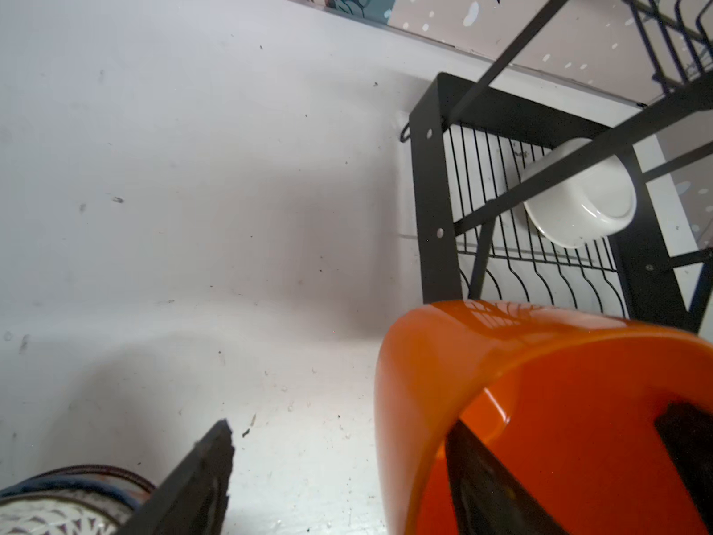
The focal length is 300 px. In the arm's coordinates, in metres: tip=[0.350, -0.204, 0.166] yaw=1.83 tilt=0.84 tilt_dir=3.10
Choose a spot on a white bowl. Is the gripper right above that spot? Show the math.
White bowl: at (586, 207)
Going straight down, the gripper lands at: (272, 396)
Gap right in the picture: about 0.289 m
Gap up in the picture: about 0.157 m
Picture right, in the arm's axes = (cos(yaw), sin(yaw)) = (cos(1.83), sin(1.83)) = (-0.256, 0.967)
Picture up, in the arm's axes = (-sin(yaw), cos(yaw)) = (-0.967, -0.256)
Move = gap right * picture right + gap up * picture up = 0.289 * (-0.256, 0.967) + 0.157 * (-0.967, -0.256) = (-0.226, 0.239) m
Goal = tip + move = (0.350, -0.204) + (-0.226, 0.239) = (0.124, 0.035) m
Length of the move = sqrt((-0.226)^2 + 0.239^2) = 0.329 m
Lined up (within 0.02 m)? 0.329 >= 0.02, so no
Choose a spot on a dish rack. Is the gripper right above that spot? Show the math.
Dish rack: at (477, 132)
Going straight down, the gripper lands at: (272, 396)
Gap right in the picture: about 0.238 m
Gap up in the picture: about 0.280 m
Picture right, in the arm's axes = (cos(yaw), sin(yaw)) = (cos(1.83), sin(1.83)) = (-0.256, 0.967)
Picture up, in the arm's axes = (-sin(yaw), cos(yaw)) = (-0.967, -0.256)
Move = gap right * picture right + gap up * picture up = 0.238 * (-0.256, 0.967) + 0.280 * (-0.967, -0.256) = (-0.332, 0.158) m
Goal = tip + move = (0.350, -0.204) + (-0.332, 0.158) = (0.018, -0.046) m
Length of the move = sqrt((-0.332)^2 + 0.158^2) = 0.368 m
Lined up (within 0.02 m)? 0.368 >= 0.02, so no
